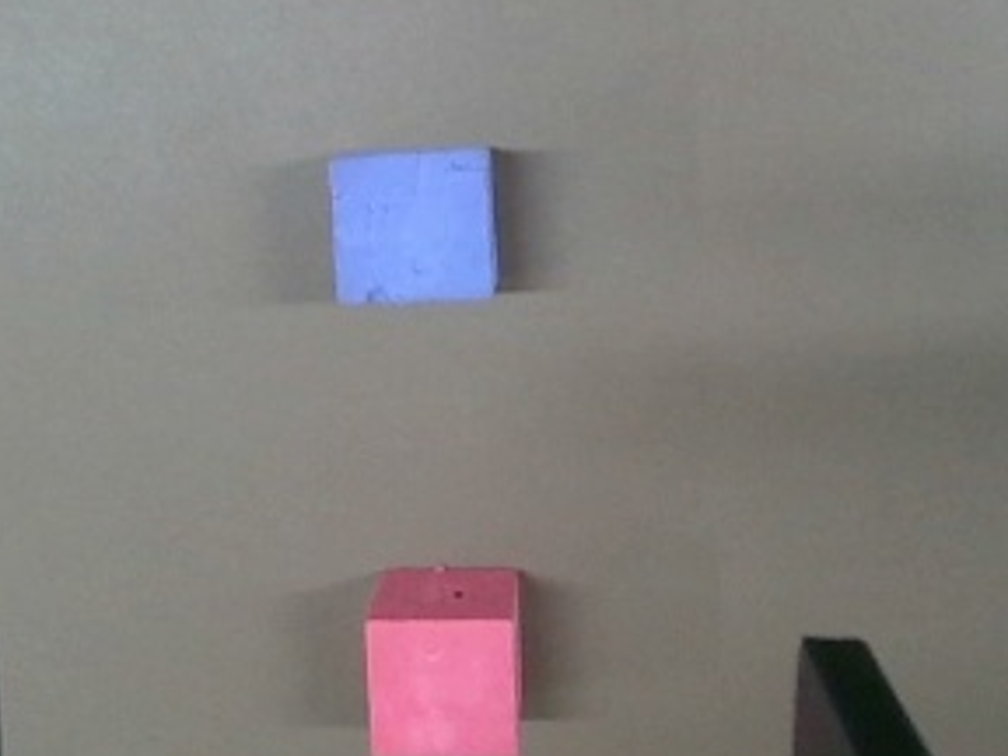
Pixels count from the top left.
### In this image, is the purple cube at (414, 211) narrower than 10 centimetres? Answer in JSON.
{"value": true}

### What's the camera depth reading for the purple cube at (414, 211)? (in centimetres) Answer in JSON.
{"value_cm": 52.7}

